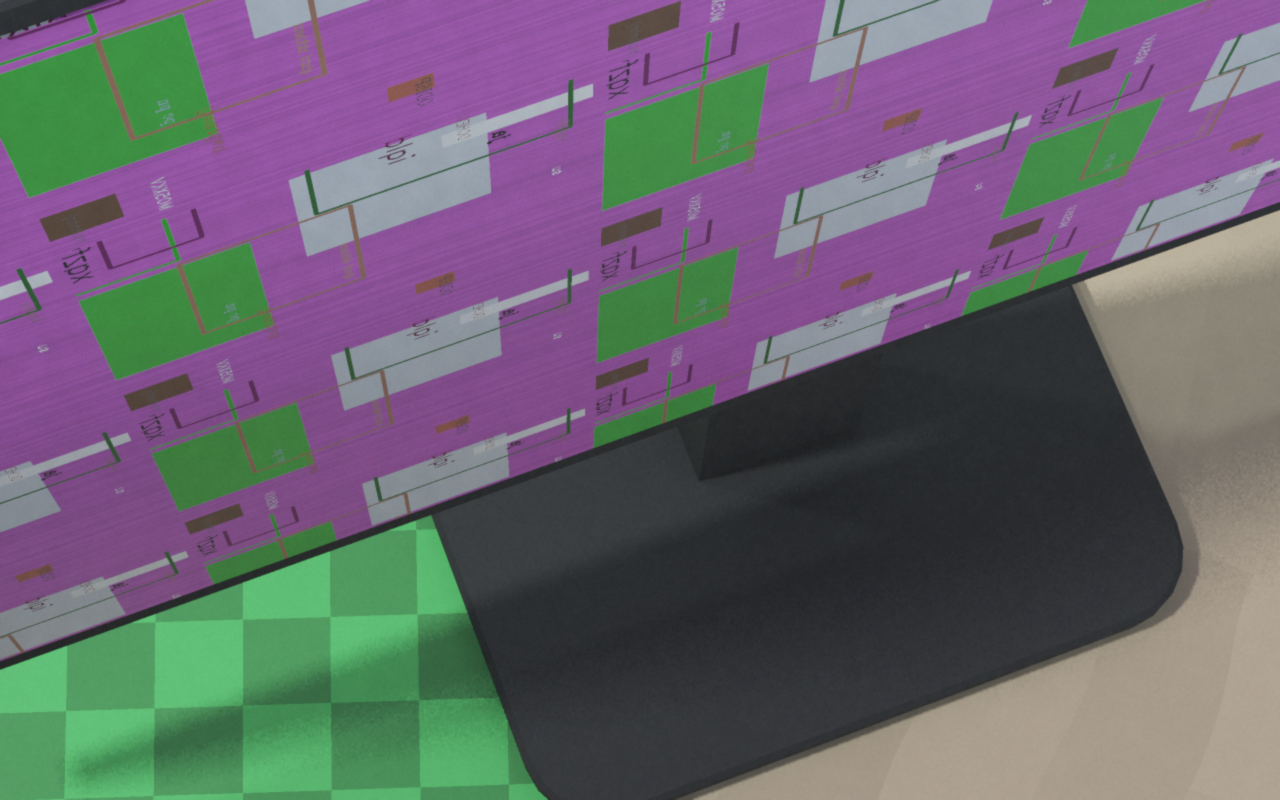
Point 830,71 and point 149,797: which is further from the camera? -> Probably point 149,797.
Distance from the monitor seen at 593,285 to point 836,603? -> ~27.4 cm
What depth would a depth sensor at the camera report for the monitor seen at 593,285? -> Roughly 70.2 cm from the viewpoint.
Please identify which of point 493,328 and point 997,677 is nearest the camera. -> point 493,328
